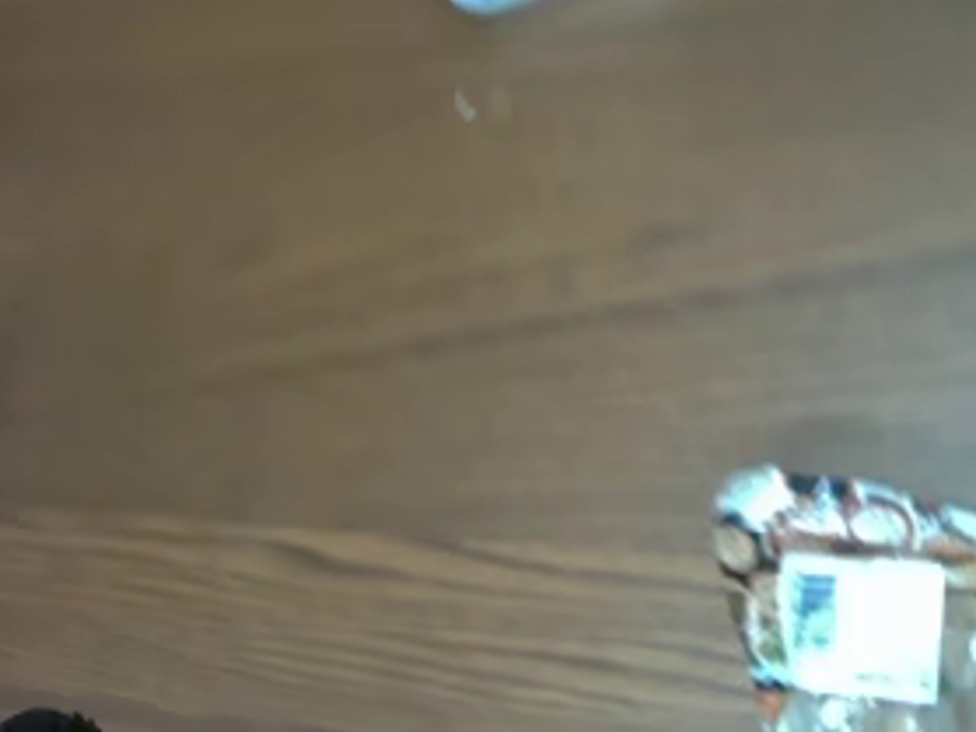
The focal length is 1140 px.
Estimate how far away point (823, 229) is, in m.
0.410
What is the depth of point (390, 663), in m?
0.417
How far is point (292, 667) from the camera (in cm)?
42.9
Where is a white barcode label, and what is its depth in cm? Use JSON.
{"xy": [869, 625], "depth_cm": 33.8}
